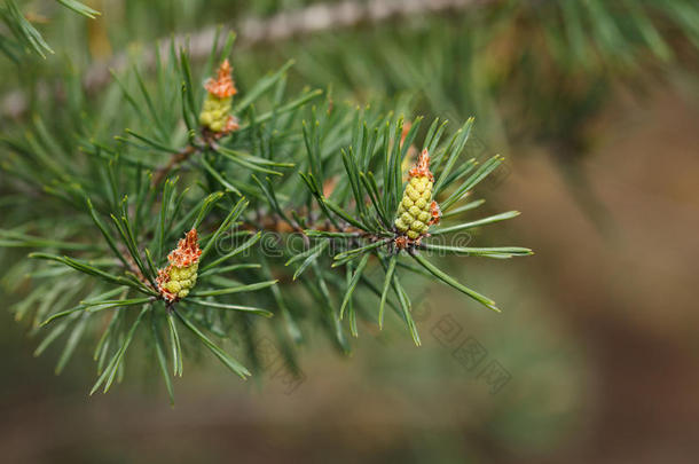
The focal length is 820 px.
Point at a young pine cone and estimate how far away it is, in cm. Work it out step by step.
Position in the image: (417, 202)
Edges: (411, 240), (425, 150)
Size in the image = sqrt((425 - 411)^2 + (240 - 150)^2) = 91 px
Physical size ≈ 2.9 cm
Depth = focal length * physical size / size in the image = 820 * 2.9 / 91 = 26.1 cm
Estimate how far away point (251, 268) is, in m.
0.323
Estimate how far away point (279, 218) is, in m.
0.322
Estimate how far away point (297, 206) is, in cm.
33.1
